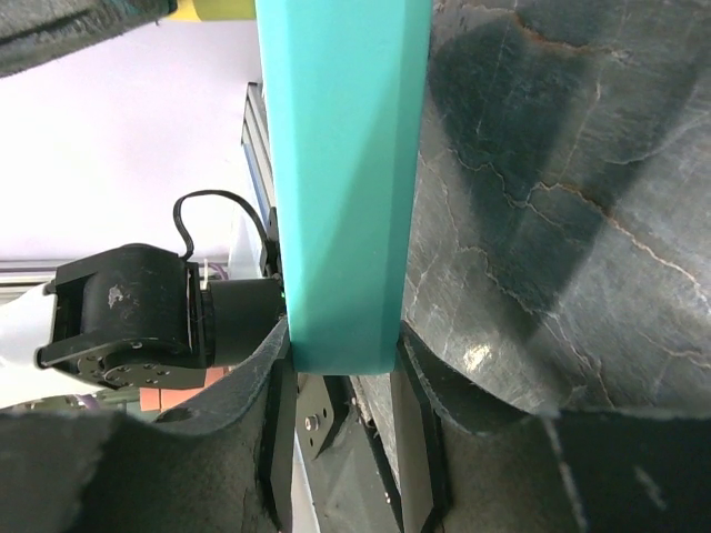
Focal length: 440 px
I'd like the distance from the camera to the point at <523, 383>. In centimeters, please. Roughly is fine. Close to 13 cm.
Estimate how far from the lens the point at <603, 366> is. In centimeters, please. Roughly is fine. About 10 cm from the camera.
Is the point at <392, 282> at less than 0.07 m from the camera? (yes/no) no
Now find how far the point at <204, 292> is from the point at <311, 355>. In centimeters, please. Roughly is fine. It's about 20 cm.
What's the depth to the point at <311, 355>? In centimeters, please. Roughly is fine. Looks like 12 cm.
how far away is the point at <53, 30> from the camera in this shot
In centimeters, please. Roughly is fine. Maybe 8 cm.
